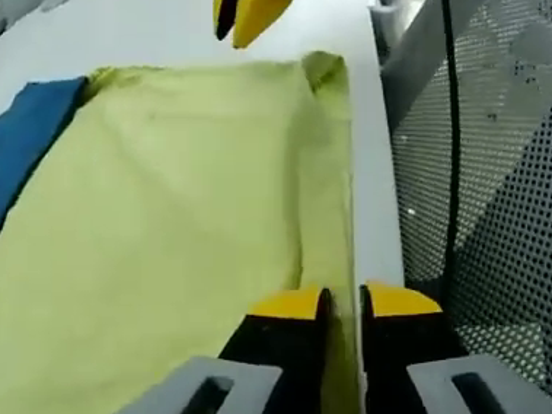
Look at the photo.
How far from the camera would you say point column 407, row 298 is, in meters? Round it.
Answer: 0.10 metres
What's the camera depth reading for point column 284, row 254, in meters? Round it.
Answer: 0.14 metres
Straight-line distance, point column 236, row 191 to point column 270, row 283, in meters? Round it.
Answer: 0.06 metres
